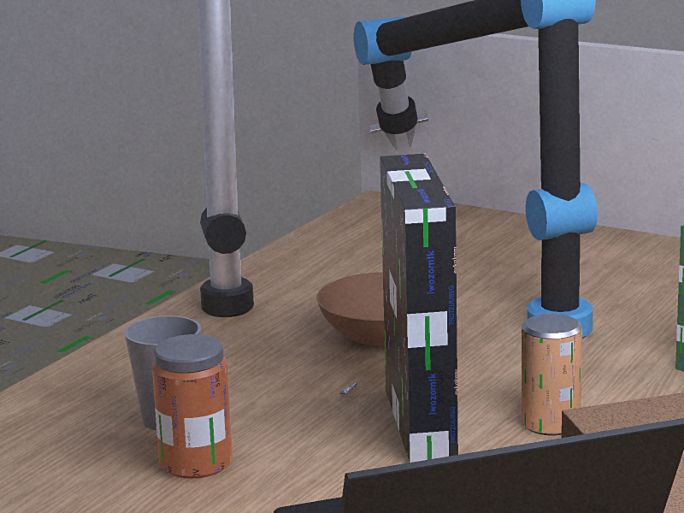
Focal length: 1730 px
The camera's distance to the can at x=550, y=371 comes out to 1.88 metres.
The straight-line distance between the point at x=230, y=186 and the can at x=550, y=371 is 0.55 metres.
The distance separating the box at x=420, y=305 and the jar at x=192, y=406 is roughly 0.26 metres.
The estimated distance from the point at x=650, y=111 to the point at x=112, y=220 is 2.86 metres.
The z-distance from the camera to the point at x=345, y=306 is 2.23 metres.
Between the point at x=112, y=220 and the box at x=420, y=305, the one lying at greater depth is the point at x=112, y=220.
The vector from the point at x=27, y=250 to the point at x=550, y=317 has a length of 3.43 metres.
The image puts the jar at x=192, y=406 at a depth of 1.81 metres.
